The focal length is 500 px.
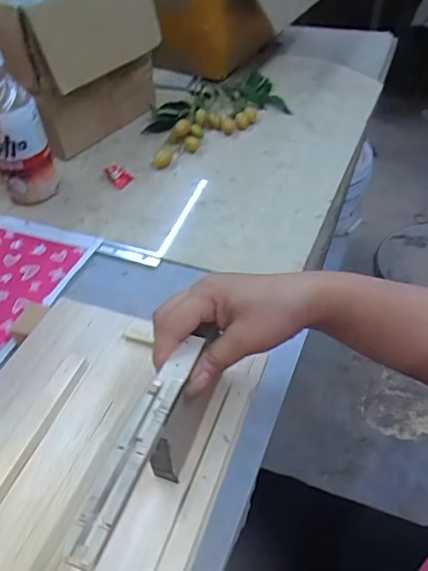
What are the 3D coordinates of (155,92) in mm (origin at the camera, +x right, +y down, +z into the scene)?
(-98, -321, 822)

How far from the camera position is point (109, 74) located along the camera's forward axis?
2.282 feet

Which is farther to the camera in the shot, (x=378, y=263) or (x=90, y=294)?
(x=378, y=263)

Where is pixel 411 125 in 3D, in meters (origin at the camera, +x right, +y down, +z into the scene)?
(0.753, -0.613, 1.896)

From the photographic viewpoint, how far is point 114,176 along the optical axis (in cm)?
66.6

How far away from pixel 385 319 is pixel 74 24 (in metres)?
0.552

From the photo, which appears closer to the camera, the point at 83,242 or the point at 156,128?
the point at 83,242

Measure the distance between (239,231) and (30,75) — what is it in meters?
0.337

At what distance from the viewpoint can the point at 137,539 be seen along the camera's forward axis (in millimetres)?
318

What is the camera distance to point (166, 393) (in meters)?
0.303

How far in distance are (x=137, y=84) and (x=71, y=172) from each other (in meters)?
0.177

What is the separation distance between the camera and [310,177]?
2.180 feet

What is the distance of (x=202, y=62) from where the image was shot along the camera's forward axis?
33.60 inches

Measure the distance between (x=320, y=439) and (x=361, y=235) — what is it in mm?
767

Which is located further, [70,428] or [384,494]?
[384,494]

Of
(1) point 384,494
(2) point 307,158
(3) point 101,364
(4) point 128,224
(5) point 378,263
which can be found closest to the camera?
(3) point 101,364

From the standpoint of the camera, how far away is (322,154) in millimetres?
701

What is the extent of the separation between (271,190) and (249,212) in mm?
59

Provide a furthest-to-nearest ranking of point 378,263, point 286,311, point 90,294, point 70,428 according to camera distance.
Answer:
point 378,263 > point 90,294 > point 70,428 > point 286,311

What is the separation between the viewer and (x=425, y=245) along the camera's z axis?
59.83 inches

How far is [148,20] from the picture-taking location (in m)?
0.698

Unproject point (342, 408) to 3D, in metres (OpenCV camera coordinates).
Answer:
(0.295, 0.283, 1.151)

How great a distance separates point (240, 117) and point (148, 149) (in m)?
0.148
